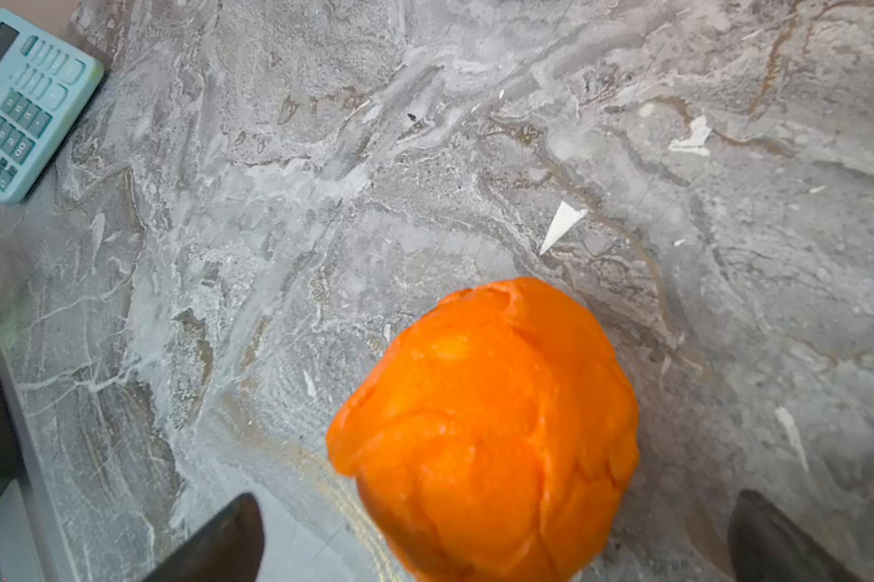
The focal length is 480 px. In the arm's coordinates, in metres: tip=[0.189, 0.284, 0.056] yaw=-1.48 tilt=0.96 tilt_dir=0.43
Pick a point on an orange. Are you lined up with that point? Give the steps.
Orange: pixel (487, 448)
Going straight down, the gripper lands at: (503, 520)
Offset right in the picture ~ 0.006 m (as if seen from straight overhead; perspective puts the point's pixel left of the landing spot)
Offset up in the picture ~ 0.011 m
Picture right, in the arm's axes = (cos(yaw), sin(yaw)) = (cos(-1.48), sin(-1.48)) = (0.091, -0.996)
Picture up, in the arm's axes = (-sin(yaw), cos(yaw)) = (0.996, 0.091)
Move = offset right * picture right + offset up * picture up = 0.006 * (0.091, -0.996) + 0.011 * (0.996, 0.091) = (0.012, -0.005) m
Goal = tip + move = (0.189, 0.284) + (0.012, -0.005) = (0.201, 0.279) m
Distance to move = sqrt(0.012**2 + (-0.005)**2) = 0.013 m
Lined up (within 0.02 m)? 0.013 < 0.02, so yes
